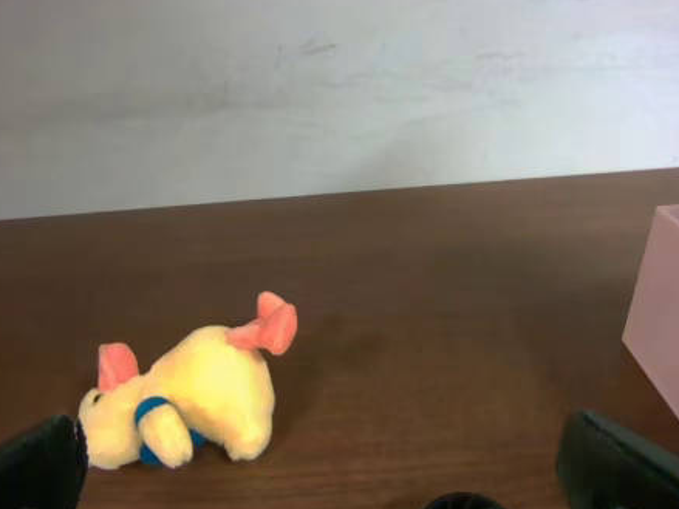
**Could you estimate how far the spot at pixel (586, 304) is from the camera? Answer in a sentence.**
From where the picture was taken, the spot at pixel (586, 304) is about 0.40 m away.

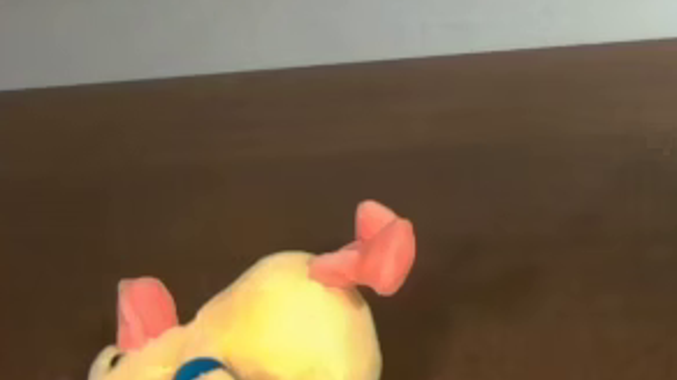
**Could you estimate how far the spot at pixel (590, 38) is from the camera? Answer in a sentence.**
From where the picture was taken, the spot at pixel (590, 38) is about 0.58 m away.

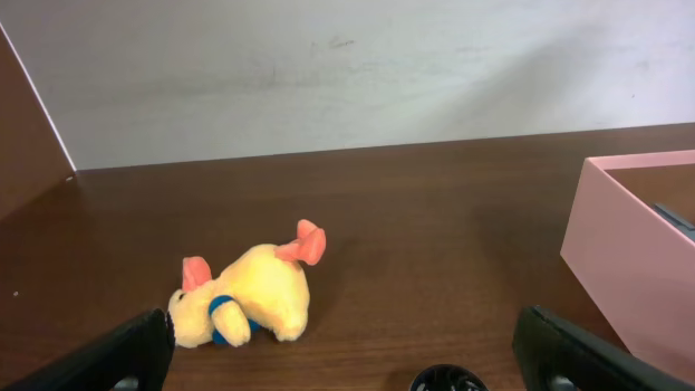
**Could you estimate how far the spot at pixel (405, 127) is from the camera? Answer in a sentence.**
From where the picture was taken, the spot at pixel (405, 127) is about 0.60 m away.

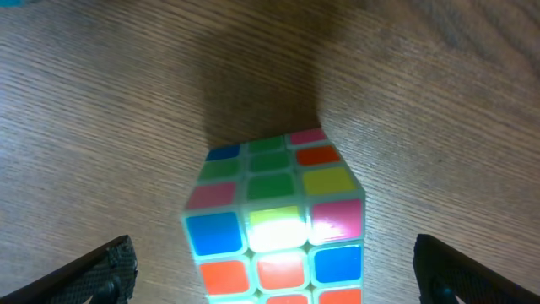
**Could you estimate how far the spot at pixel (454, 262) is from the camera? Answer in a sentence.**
From where the picture was taken, the spot at pixel (454, 262) is about 0.07 m away.

